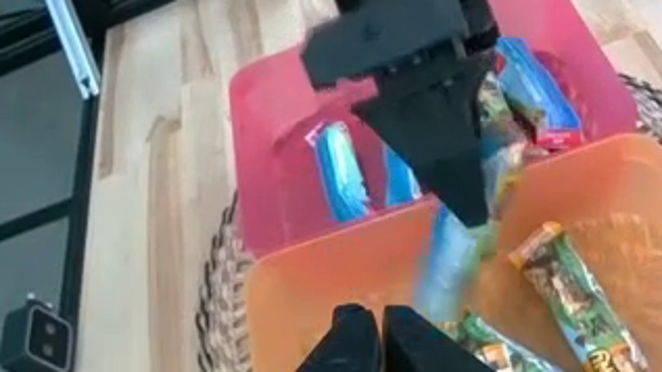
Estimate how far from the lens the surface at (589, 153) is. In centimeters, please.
39.2 centimeters
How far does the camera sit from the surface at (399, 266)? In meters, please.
0.443 meters
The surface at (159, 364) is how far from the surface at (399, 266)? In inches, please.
7.6 inches
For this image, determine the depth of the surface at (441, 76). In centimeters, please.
27.5 centimeters
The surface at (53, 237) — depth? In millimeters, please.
1890 millimeters
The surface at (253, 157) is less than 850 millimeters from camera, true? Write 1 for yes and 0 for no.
1
